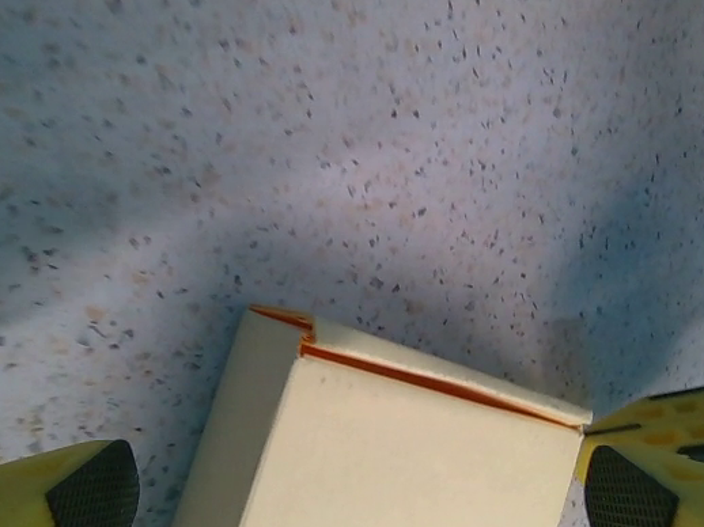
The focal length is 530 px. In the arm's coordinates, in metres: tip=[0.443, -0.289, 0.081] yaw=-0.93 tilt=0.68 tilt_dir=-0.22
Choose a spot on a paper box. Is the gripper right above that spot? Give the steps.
Paper box: at (393, 481)
Where the gripper would land: (302, 430)
Error right in the picture ~ 0.023 m
Error up in the picture ~ -0.016 m
Picture right, in the arm's axes = (cos(yaw), sin(yaw)) = (cos(-0.93), sin(-0.93)) = (0.598, -0.802)
Picture up, in the arm's axes = (-sin(yaw), cos(yaw)) = (0.802, 0.598)
Move = error right * picture right + error up * picture up = 0.023 * (0.598, -0.802) + (-0.016) * (0.802, 0.598) = (0.001, -0.028) m
New position = tip + move = (0.443, -0.289) + (0.001, -0.028) = (0.444, -0.317) m
Length of the move = sqrt(0.001**2 + (-0.028)**2) = 0.028 m
Lined up (within 0.02 m)? 0.028 >= 0.02, so no
